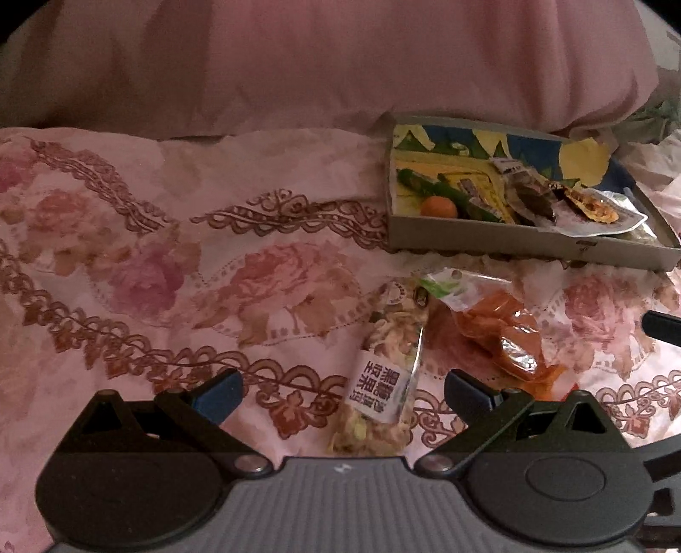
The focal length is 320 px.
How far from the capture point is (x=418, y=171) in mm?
348

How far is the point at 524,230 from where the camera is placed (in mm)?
232

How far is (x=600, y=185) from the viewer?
33.0 centimetres

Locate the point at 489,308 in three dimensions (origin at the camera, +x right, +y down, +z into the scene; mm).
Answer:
(100, 9, 203)

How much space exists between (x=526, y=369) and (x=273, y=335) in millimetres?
169

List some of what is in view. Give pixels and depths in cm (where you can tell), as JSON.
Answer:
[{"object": "grey shallow box", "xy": [511, 245], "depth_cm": 24.7}, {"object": "floral bedspread", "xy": [170, 277], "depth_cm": 26.8}, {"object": "clear nut-bar packet", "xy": [385, 374]}, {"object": "large pink pillow", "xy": [341, 64], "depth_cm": 46.0}, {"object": "orange snack packet", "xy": [500, 336], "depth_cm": 18.1}]

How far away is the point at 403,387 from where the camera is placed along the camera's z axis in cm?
15.9

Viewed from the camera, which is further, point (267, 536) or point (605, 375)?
point (605, 375)

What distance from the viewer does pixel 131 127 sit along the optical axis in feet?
1.71

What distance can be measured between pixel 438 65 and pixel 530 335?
499 millimetres

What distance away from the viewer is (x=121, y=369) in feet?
0.65

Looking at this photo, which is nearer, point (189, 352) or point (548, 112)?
point (189, 352)

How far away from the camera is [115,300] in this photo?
9.44 inches

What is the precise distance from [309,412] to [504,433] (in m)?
0.13

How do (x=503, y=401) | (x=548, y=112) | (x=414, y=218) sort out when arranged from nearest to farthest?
(x=503, y=401) < (x=414, y=218) < (x=548, y=112)

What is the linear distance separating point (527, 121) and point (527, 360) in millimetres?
481

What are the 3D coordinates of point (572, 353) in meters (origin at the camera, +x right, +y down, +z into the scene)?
(0.175, 0.045, 0.193)

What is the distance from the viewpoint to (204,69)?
0.45m
